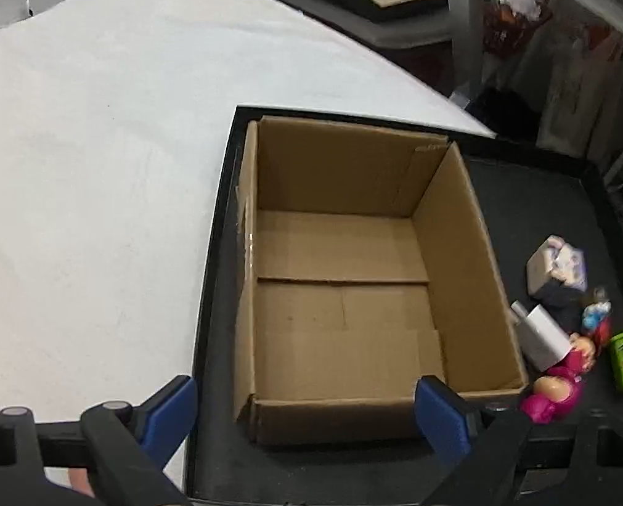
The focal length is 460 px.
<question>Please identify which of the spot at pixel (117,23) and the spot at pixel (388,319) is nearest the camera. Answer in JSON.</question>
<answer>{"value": "spot at pixel (388,319)"}</answer>
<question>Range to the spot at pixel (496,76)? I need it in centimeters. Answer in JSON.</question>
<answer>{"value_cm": 86.9}</answer>
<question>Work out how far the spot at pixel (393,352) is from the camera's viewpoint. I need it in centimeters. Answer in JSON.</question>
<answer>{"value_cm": 32.0}</answer>
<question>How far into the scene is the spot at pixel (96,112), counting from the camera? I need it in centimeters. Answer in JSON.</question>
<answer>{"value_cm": 44.1}</answer>
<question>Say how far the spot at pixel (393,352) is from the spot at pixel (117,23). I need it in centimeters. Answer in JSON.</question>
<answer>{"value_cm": 57.5}</answer>
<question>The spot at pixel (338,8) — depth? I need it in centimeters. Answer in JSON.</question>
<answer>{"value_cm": 69.6}</answer>
